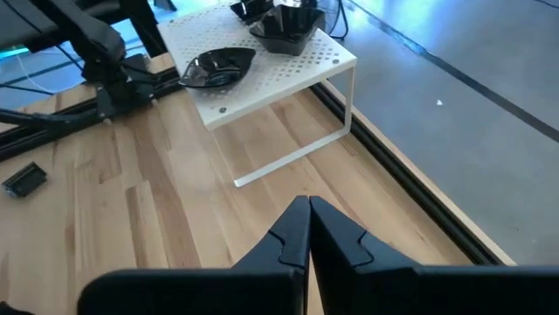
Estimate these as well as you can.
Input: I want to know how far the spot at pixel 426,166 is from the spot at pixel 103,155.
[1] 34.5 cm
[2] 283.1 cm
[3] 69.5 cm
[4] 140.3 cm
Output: [4]
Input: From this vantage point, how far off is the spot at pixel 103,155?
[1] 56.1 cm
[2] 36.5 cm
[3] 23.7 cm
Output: [1]
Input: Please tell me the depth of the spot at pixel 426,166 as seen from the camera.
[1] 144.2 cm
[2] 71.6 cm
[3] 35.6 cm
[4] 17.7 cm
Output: [1]
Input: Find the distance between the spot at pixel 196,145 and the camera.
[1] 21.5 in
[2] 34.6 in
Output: [1]
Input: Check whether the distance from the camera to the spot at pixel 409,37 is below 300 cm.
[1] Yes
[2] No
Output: [1]
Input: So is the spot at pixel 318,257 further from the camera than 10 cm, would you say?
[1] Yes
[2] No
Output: [2]
